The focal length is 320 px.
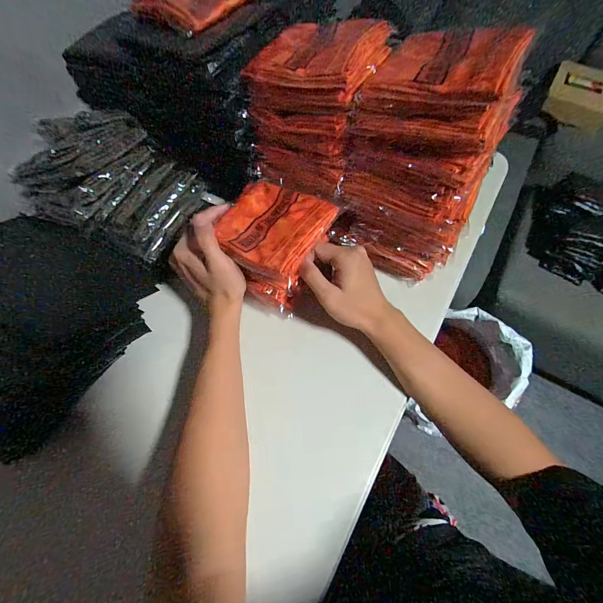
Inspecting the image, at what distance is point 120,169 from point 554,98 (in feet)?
5.564

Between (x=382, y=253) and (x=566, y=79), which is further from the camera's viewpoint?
(x=566, y=79)

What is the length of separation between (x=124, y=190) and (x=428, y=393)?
47.3 cm

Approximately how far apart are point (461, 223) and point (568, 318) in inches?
43.96

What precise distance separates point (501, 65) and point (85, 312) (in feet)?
1.705

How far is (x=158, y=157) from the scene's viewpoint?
1.476 feet

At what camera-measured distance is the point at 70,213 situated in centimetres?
40.6

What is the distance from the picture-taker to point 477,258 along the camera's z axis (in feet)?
2.979

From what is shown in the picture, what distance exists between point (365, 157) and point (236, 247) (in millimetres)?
171

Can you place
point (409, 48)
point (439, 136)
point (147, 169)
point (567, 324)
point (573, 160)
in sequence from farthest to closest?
1. point (567, 324)
2. point (573, 160)
3. point (147, 169)
4. point (409, 48)
5. point (439, 136)

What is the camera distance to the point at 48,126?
1.413 feet

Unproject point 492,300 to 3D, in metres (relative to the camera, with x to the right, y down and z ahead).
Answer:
(0.759, -0.004, 1.255)

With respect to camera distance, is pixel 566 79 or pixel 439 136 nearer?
pixel 439 136

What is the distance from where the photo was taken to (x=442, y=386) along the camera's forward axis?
1.187 feet

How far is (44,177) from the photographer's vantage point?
1.312 feet

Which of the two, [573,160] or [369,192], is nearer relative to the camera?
[369,192]

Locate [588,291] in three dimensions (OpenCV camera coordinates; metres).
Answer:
(0.924, -0.033, 1.015)

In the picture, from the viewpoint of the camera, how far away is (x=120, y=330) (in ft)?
1.379

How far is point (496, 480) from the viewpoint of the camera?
35.2 cm

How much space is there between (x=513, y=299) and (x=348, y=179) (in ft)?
3.938

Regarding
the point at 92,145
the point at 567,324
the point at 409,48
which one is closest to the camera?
the point at 409,48

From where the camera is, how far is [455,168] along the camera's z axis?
11.81 inches

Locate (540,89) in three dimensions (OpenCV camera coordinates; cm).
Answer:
(91.2, -80.9, 120.0)
